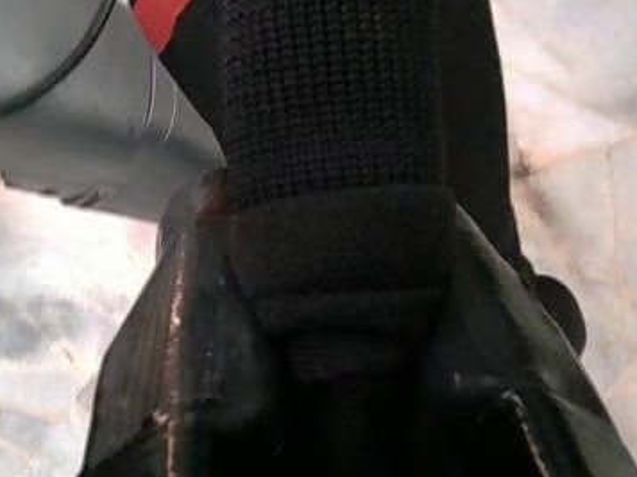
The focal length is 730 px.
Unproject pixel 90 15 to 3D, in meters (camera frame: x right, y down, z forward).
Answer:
(-0.090, -0.088, 0.274)

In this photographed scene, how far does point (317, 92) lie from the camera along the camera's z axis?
2.49 inches

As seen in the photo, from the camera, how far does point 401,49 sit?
6.5 cm

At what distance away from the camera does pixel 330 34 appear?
0.063 metres

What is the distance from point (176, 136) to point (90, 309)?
2.062 ft

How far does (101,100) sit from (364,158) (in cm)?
24.0

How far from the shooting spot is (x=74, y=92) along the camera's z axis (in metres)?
0.270

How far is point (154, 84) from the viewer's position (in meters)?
0.301

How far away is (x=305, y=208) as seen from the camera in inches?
2.47

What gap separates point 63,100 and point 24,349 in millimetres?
702

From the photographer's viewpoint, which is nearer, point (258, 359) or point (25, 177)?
point (258, 359)

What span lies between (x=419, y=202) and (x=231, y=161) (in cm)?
1.7

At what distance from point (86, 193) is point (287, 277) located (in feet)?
0.903

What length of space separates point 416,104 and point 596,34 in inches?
36.73

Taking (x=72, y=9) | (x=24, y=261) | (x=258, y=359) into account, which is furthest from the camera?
(x=24, y=261)

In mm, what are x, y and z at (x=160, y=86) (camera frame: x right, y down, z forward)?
(-68, -66, 303)

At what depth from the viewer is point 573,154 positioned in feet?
2.802

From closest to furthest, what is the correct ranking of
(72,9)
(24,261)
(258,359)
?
1. (258,359)
2. (72,9)
3. (24,261)

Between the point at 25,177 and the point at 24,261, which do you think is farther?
the point at 24,261

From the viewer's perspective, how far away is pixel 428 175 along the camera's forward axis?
0.064 m

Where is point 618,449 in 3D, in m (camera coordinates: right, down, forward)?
(0.027, 0.019, 0.066)

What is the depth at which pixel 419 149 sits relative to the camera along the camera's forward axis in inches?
2.52

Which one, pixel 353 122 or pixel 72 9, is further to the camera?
pixel 72 9
